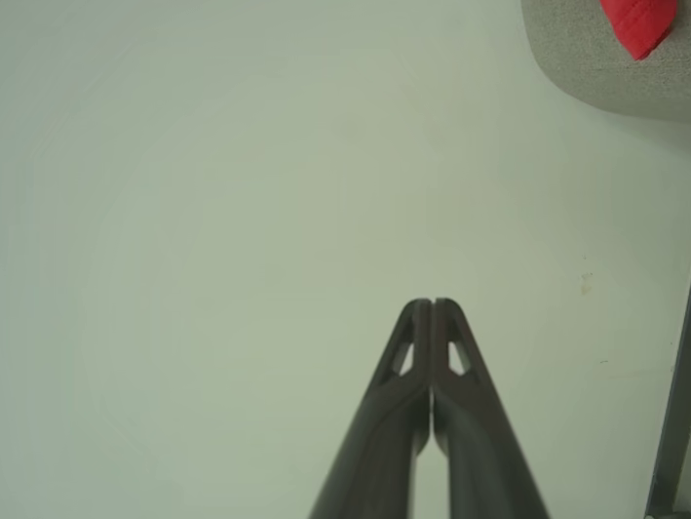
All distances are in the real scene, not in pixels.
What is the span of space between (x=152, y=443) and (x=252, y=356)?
0.654ft

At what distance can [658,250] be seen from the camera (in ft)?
1.810

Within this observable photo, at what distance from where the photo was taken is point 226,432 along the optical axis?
2.302 ft

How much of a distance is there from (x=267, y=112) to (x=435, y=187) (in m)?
0.195

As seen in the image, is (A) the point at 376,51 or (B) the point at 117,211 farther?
(B) the point at 117,211

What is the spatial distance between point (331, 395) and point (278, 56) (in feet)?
1.405

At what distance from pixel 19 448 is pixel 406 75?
2.350 feet

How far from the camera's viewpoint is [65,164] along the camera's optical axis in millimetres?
579

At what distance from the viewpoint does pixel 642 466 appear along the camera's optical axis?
683mm

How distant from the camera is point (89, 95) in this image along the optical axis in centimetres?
55.2

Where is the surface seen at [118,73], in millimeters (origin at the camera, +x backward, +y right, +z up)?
(-542, -220, 183)

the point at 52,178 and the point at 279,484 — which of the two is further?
the point at 279,484

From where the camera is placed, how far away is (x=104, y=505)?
772 millimetres

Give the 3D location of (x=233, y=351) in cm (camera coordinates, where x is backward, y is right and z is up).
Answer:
(-66.3, -14.4, -12.3)

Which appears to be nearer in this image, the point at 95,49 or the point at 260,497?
the point at 95,49

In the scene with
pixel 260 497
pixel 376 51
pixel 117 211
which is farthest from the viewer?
pixel 260 497

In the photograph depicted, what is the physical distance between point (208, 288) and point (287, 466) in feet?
1.003

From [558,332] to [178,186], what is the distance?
50.3 cm

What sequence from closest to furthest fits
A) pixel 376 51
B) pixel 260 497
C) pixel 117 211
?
pixel 376 51 < pixel 117 211 < pixel 260 497

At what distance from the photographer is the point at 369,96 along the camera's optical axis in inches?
20.62

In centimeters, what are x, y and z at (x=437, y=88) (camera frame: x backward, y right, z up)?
(-51.3, 9.7, 18.1)

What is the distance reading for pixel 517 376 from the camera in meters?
0.641

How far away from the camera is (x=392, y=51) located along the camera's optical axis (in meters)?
0.504
